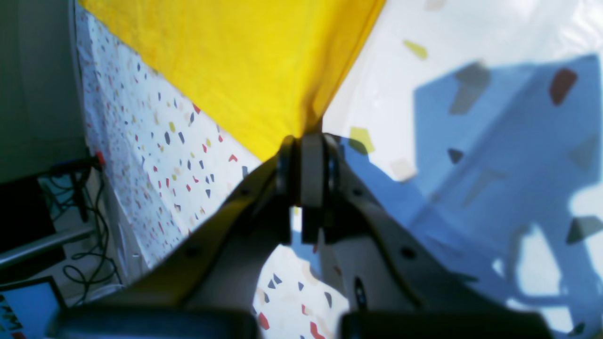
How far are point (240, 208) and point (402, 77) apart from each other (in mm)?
72

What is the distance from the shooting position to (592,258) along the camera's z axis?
2.68 inches

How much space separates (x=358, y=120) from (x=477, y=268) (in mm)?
70

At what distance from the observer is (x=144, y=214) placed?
1.417ft

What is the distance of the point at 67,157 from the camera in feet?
2.219

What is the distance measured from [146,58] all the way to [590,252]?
317 mm

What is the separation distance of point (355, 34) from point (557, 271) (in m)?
0.102

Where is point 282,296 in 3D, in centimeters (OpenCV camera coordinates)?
(-1.8, 9.0, 18.6)

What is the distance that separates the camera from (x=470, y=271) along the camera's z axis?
0.091 metres

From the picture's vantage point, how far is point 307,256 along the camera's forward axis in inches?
6.02

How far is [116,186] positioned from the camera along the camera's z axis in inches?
22.12

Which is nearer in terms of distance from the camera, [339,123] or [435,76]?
[435,76]

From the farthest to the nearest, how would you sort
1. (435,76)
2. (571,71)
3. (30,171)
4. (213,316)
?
(30,171), (435,76), (571,71), (213,316)

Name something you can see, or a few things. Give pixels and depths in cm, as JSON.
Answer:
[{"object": "T-shirt", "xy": [244, 61], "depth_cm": 14.7}, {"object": "table", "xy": [155, 155], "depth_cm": 30.5}]

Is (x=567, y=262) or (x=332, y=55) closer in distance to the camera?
(x=567, y=262)

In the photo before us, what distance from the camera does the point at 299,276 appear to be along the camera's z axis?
164 millimetres

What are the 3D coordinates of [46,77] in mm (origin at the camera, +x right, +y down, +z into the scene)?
(-587, -213, 567)

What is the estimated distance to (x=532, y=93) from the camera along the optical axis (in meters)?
0.069
